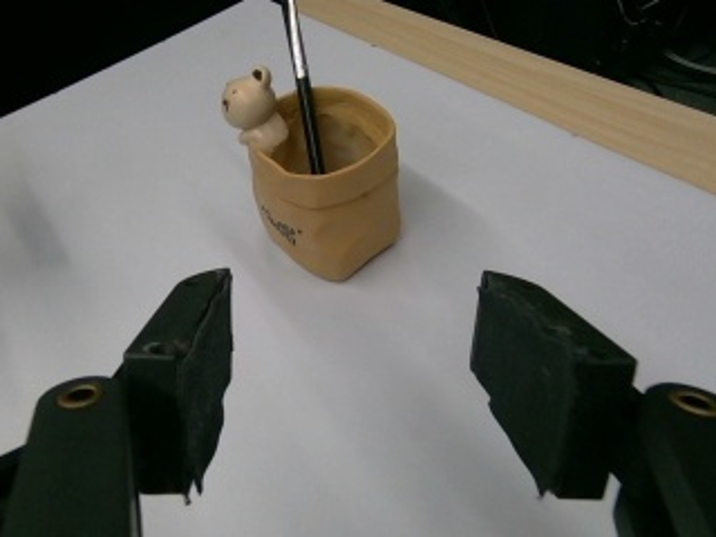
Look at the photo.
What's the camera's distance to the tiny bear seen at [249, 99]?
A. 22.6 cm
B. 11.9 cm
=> A.
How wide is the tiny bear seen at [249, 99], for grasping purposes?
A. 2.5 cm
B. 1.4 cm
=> A.
